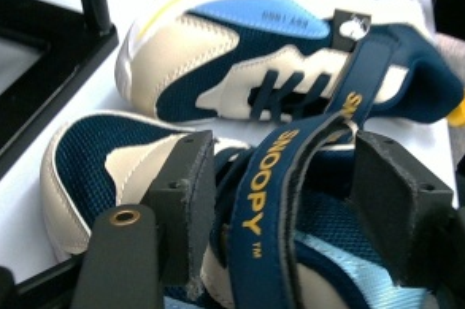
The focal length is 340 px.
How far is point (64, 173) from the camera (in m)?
0.141
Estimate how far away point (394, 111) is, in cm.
24.1
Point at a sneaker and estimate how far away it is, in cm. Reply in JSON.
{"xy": [249, 51], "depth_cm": 17.2}
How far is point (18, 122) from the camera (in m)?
0.191
